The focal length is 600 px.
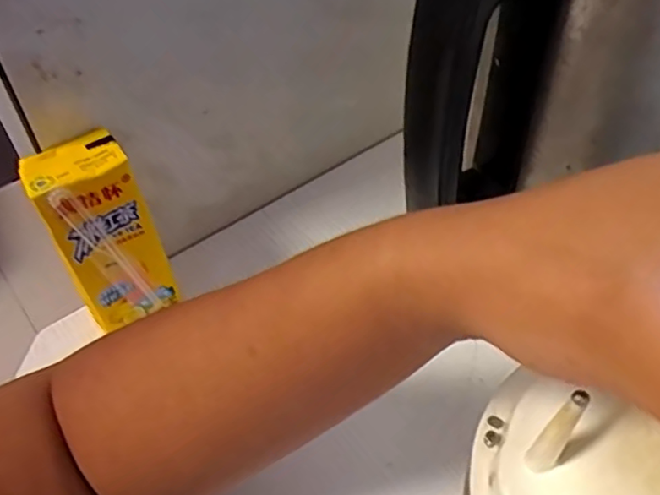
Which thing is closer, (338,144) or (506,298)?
(506,298)

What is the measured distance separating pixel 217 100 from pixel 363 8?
4.88 inches

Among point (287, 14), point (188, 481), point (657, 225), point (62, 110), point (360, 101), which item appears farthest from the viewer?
point (360, 101)

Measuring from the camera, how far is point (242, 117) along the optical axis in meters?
0.408

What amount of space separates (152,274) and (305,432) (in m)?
0.179

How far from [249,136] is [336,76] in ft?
0.260

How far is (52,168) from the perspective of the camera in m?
0.318

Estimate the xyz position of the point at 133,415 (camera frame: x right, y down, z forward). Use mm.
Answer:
(-80, 68, 240)

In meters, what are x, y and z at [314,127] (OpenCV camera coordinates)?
(-0.012, -0.093, 0.464)

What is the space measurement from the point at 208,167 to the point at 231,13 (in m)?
0.106

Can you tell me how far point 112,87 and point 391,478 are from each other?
0.893ft

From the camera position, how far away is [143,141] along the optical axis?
37.7 centimetres

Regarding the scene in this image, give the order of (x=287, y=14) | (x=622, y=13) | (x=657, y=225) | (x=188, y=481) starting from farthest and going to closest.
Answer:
(x=287, y=14)
(x=622, y=13)
(x=188, y=481)
(x=657, y=225)

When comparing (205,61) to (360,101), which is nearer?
(205,61)

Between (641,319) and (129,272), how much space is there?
301 millimetres

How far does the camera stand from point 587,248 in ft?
0.491

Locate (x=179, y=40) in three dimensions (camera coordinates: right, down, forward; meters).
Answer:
(-0.089, -0.122, 0.352)

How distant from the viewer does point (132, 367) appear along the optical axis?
0.247 meters

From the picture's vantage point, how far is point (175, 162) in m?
0.398

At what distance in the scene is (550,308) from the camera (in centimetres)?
15.0

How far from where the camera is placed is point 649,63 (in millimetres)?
300

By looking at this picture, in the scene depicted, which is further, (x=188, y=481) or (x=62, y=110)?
(x=62, y=110)

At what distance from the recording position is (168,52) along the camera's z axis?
0.353 metres
